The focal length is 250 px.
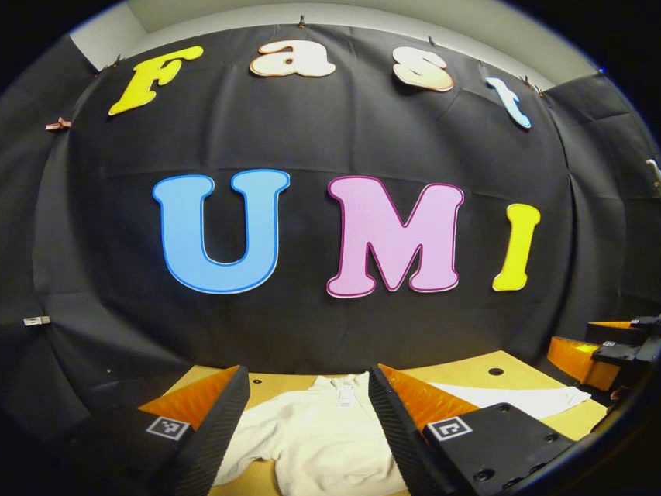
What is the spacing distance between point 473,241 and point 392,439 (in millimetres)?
641

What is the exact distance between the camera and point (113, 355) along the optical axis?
473 millimetres

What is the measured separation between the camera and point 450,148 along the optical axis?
0.568 m

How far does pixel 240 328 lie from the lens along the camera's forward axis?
581 millimetres

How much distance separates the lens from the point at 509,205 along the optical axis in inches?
23.50

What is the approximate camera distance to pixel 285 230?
21.43 inches

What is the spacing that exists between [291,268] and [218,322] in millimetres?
263

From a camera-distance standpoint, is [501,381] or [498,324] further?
[498,324]

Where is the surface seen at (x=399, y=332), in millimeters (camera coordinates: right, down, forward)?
(192, 259, 622)

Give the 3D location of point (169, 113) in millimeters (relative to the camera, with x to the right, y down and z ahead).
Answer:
(-423, -427, 472)

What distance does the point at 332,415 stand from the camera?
42.6cm

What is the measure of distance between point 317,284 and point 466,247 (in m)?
0.407

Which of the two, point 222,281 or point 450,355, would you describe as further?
point 450,355

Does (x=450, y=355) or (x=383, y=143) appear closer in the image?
(x=383, y=143)

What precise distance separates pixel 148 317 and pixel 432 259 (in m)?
0.794

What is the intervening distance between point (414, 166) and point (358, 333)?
504 mm

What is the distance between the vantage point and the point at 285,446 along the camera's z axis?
319 mm

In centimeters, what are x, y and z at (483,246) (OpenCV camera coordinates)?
(42.8, -1.2, 60.0)

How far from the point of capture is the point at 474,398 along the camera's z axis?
462 mm

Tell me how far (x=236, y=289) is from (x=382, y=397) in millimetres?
500

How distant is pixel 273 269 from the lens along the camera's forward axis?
0.553 m
